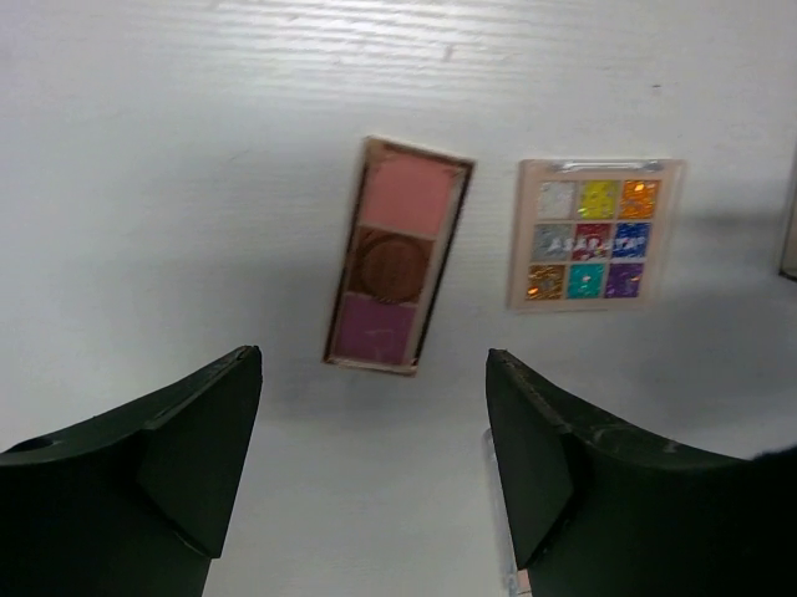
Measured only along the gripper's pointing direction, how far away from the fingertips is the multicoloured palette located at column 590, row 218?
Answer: 8.8 cm.
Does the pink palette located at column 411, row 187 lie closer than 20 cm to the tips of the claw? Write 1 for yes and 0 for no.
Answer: 1
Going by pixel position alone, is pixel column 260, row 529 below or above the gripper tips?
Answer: Below.
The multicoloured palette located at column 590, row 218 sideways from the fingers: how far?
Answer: 9.6 cm right.
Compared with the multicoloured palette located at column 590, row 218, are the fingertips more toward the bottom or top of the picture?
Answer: Bottom.
